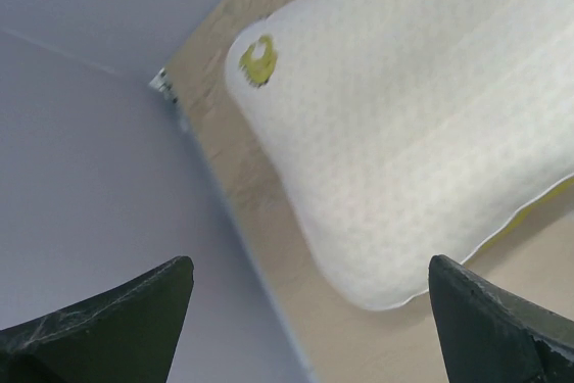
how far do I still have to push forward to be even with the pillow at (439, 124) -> Around 206 millimetres to go.
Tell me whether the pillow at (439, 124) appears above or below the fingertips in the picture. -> The pillow at (439, 124) appears above the fingertips in the picture.
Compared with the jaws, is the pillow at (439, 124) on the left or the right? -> I'd say right.
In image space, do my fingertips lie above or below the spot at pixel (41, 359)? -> The fingertips appear above the spot at pixel (41, 359) in the picture.
